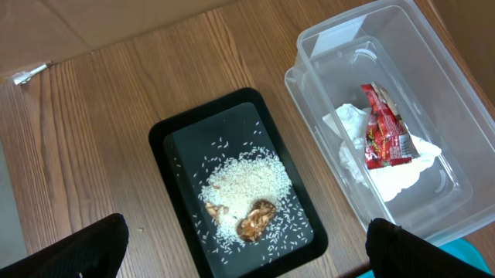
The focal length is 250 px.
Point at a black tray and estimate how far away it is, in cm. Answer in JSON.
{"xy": [229, 118], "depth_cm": 42.3}
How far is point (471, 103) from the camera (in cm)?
34.0
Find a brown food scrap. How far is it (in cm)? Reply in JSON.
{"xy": [251, 226], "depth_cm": 38.0}
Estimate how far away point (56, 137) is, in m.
0.414
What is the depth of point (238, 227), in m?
0.385
